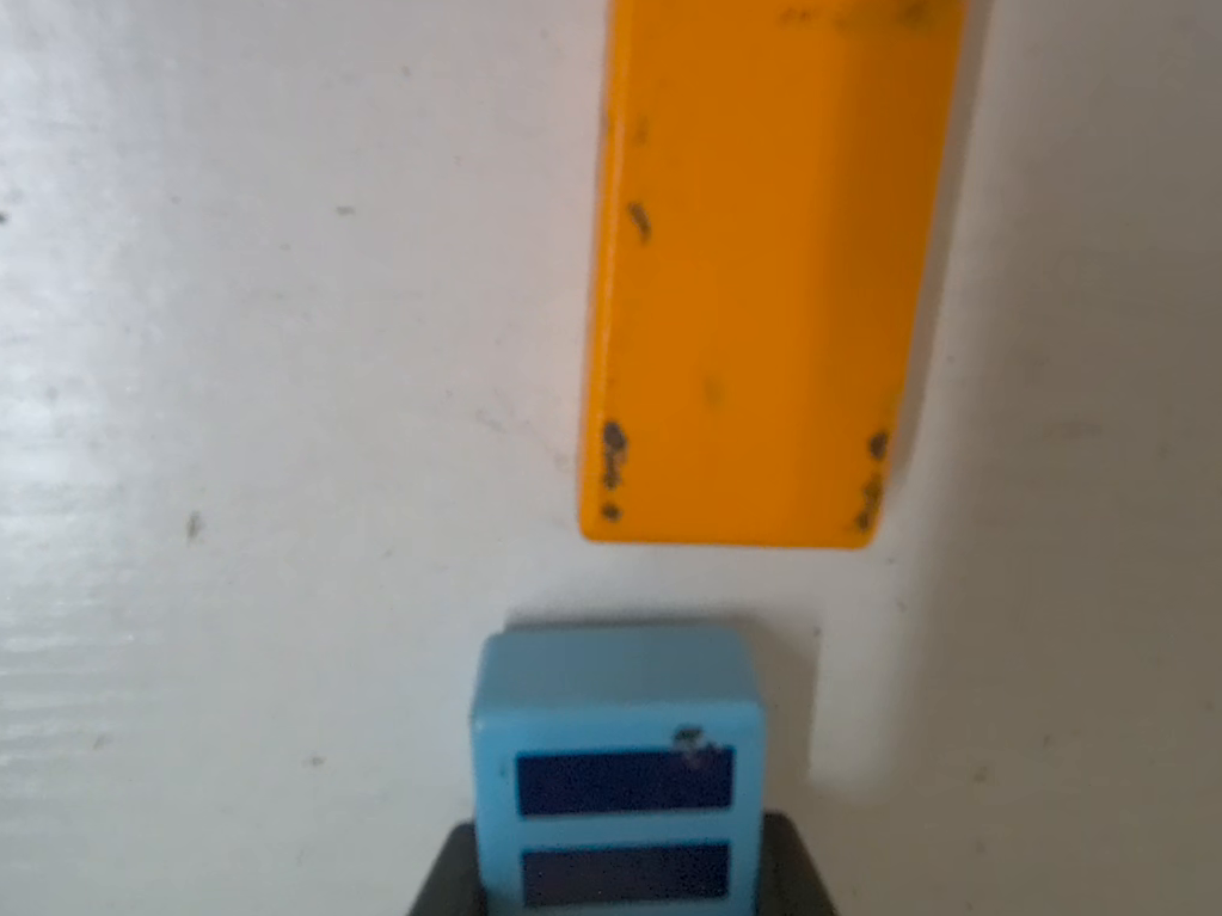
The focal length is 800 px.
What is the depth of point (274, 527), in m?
0.086
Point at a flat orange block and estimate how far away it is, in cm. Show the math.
Position in the image: (784, 152)
Endpoints: (601, 152), (937, 194)
Span in pixels = sqrt((937 - 601)**2 + (194 - 152)**2) = 339 px
Real span ~ 3.0 cm
Depth = focal length * real span / span in pixels = 800 * 3.0 / 339 = 7.1 cm
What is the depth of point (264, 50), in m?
0.072
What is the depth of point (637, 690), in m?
0.080
